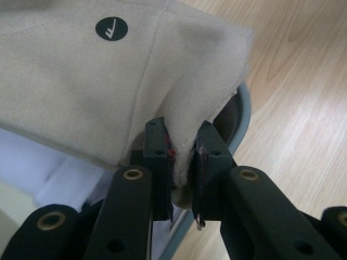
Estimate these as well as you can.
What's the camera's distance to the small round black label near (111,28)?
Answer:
13.4 cm
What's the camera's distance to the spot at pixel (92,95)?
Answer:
11.5 cm
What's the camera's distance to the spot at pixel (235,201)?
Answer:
6.7 cm
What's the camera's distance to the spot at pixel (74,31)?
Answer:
13.3 cm
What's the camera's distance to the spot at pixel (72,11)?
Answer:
14.2 cm
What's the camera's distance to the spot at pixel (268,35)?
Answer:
24.6 cm
